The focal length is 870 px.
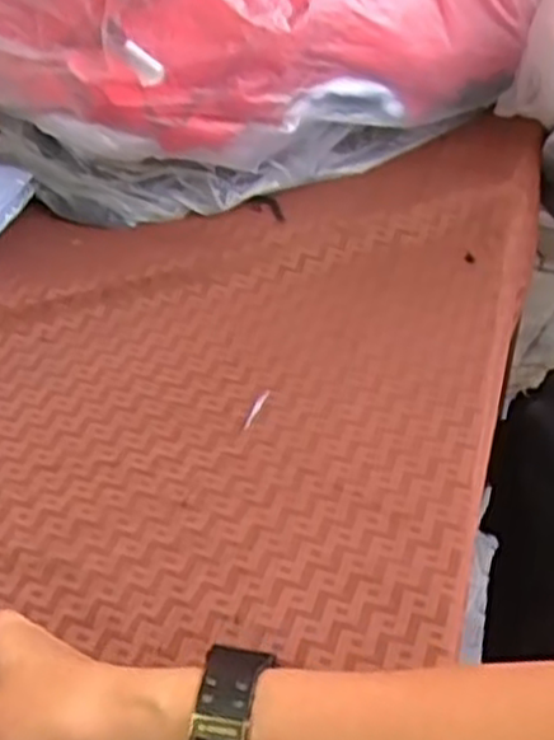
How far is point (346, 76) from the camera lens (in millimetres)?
651

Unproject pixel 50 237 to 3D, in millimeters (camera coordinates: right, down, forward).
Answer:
(-194, -114, 736)

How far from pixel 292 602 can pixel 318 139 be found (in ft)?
1.216

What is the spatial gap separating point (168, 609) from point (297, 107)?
370 millimetres

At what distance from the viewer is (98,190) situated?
72.0 cm

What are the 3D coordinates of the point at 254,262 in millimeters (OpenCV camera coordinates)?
(-18, -88, 704)

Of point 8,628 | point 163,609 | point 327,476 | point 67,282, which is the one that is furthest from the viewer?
point 67,282

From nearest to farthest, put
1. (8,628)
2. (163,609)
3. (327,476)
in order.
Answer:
(8,628) → (163,609) → (327,476)

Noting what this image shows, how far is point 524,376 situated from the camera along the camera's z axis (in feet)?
4.553

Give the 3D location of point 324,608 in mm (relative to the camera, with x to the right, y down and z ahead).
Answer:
(27, 133, 506)

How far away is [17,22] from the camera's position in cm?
63.7

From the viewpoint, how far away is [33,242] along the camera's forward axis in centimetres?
73.2

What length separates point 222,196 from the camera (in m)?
0.723

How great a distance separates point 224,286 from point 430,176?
7.97 inches

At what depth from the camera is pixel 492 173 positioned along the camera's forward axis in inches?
28.34

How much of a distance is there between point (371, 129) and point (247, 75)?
0.164m

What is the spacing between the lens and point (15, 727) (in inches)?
15.00

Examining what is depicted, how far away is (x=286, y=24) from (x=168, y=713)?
45.6 centimetres

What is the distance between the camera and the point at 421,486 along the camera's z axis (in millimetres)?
553

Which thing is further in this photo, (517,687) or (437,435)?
(437,435)

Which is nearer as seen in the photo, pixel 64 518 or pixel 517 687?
pixel 517 687

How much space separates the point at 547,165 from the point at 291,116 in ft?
0.848

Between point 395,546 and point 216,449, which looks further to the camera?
point 216,449
